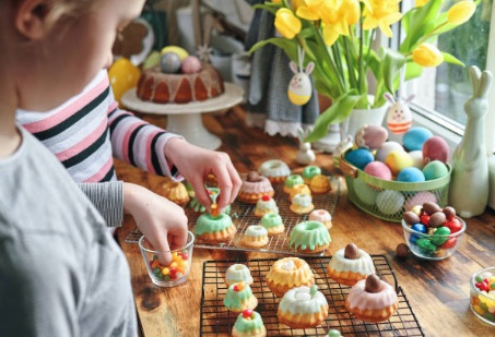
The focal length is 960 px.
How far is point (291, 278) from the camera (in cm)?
139.7
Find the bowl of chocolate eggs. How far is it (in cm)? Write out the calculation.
Position in the image: (433, 230)
Opposite edges: (402, 221), (461, 238)
Size in the image = √((461 − 402)² + (238 − 221)²) = 61 px
Actual size ≈ 9.5 cm
Distance from the camera = focal length × actual size / size in the image = 960 × 9.5 / 61 = 149.5 cm
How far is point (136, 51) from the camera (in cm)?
241.9
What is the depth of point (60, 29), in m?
0.928
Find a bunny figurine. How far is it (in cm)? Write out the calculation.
Position in the image: (472, 153)
Opposite edges: (466, 217), (479, 69)
Size in the image = √((479 − 466)² + (217 − 69)²) = 149 px
Actual size ≈ 25.1 cm
Distance from the camera = focal length × actual size / size in the image = 960 × 25.1 / 149 = 161.7 cm
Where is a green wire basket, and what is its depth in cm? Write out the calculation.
Position in the image: (391, 192)
Opposite edges: (348, 188), (447, 197)
Size in the image = √((447 − 348)² + (197 − 188)²) = 99 px
Actual size ≈ 16.8 cm
Distance from the camera = focal length × actual size / size in the image = 960 × 16.8 / 99 = 162.9 cm
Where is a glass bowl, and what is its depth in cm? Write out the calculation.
Position in the image: (433, 242)
Opposite edges: (405, 241), (460, 241)
Size in the image = 460 − 405 = 55 px
Actual size ≈ 8.4 cm
Distance from the camera = focal length × actual size / size in the image = 960 × 8.4 / 55 = 146.6 cm
